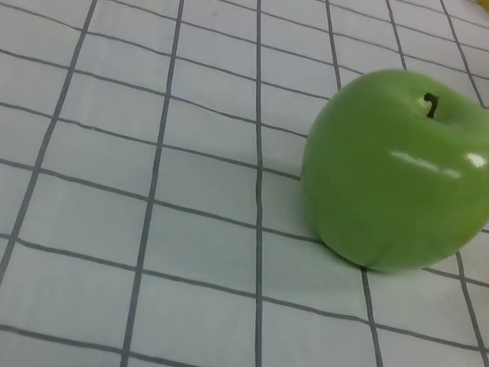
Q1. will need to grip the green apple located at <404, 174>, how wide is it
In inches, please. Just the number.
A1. 3.0

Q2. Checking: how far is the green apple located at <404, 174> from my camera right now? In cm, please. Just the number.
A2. 26.4

